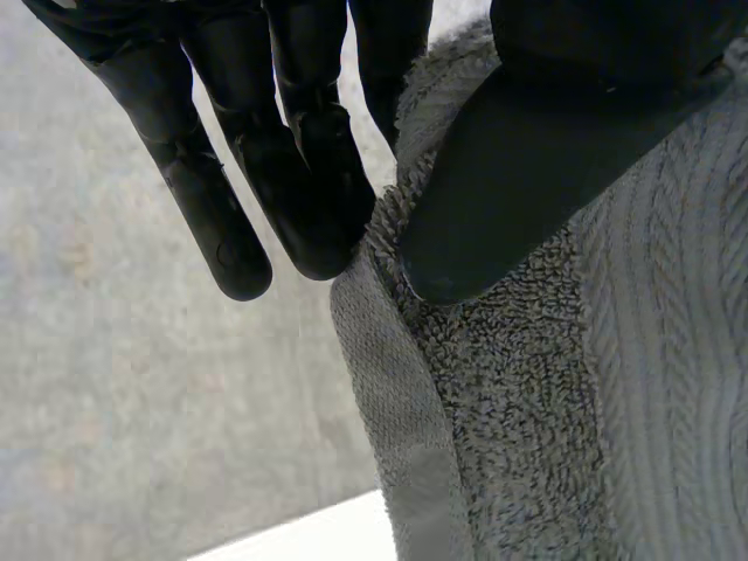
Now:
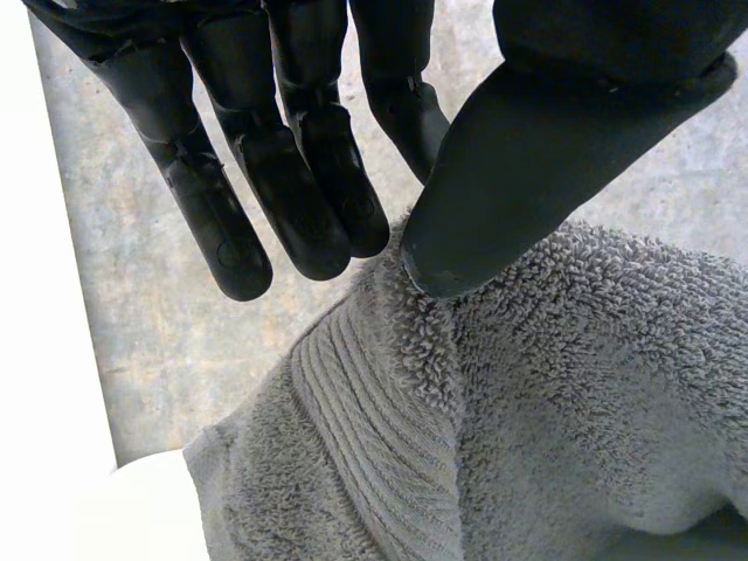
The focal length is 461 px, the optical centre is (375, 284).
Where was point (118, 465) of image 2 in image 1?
out of view
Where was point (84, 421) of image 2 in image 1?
out of view
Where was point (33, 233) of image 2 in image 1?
out of view
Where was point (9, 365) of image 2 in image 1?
out of view
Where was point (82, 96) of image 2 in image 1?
out of view
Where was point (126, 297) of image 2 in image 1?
out of view
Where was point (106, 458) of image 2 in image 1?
out of view
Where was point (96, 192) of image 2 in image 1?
out of view
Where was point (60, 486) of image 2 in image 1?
out of view
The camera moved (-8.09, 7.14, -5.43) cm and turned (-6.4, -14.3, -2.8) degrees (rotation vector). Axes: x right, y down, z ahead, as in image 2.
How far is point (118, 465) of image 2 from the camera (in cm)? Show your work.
Match in image 1: out of view, so can't triangulate
Estimated depth ≈ 67.5 cm
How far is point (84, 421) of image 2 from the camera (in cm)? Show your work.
Match in image 1: out of view, so can't triangulate
Estimated depth ≈ 61.8 cm
